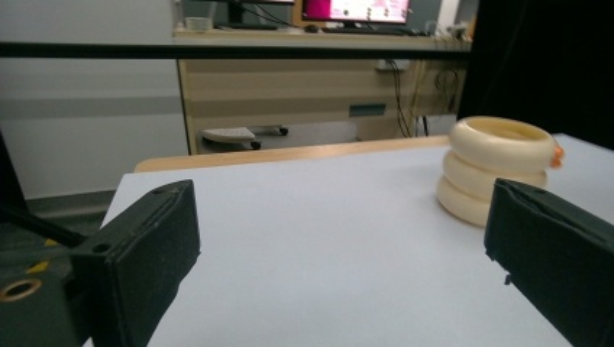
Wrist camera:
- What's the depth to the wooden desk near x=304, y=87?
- Maybe 151.9 centimetres.
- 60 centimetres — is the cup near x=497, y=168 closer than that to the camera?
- Yes
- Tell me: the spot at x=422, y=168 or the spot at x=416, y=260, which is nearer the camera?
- the spot at x=416, y=260
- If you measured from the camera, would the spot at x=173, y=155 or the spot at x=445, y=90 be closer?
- The spot at x=173, y=155 is nearer the lens.
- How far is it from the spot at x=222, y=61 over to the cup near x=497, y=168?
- Close to 127.1 centimetres.
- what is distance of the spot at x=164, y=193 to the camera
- I'd say 8.5 centimetres.
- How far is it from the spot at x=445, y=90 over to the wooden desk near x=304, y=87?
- Just about 81.7 centimetres.
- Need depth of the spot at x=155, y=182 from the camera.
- That's 39.4 centimetres.
